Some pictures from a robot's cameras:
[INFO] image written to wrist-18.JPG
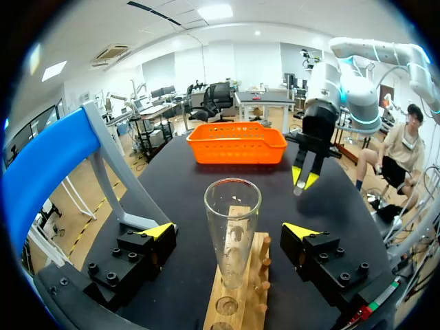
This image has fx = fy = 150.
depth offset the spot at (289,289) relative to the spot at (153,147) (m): -2.14
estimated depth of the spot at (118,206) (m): 0.25
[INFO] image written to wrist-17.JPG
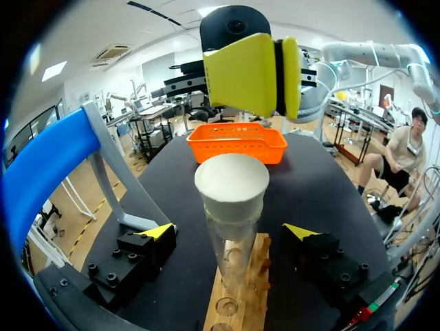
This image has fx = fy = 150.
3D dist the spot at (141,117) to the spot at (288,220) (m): 1.98
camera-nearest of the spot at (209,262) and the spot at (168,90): spot at (168,90)
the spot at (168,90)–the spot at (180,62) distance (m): 5.80
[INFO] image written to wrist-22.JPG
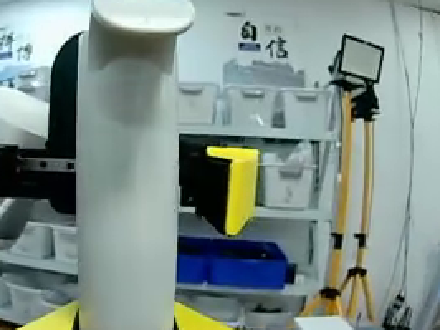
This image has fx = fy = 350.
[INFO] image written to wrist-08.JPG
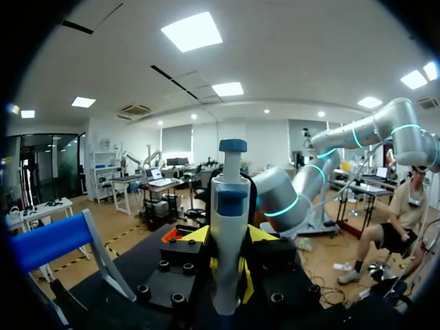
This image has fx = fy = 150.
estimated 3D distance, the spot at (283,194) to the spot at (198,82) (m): 2.88
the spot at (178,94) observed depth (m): 2.90
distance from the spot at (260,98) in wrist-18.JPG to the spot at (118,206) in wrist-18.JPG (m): 1.78
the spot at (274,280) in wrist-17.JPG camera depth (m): 0.18
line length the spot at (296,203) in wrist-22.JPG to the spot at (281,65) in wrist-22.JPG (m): 1.10
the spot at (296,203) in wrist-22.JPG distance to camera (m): 1.82
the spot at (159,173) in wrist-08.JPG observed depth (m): 2.34
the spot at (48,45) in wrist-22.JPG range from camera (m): 2.43
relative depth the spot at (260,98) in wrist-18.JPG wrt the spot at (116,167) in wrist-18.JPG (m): 1.44
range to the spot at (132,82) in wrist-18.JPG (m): 2.00
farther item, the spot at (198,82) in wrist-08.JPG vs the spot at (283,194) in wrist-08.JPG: spot at (198,82) in wrist-08.JPG
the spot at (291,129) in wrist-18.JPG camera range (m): 2.77
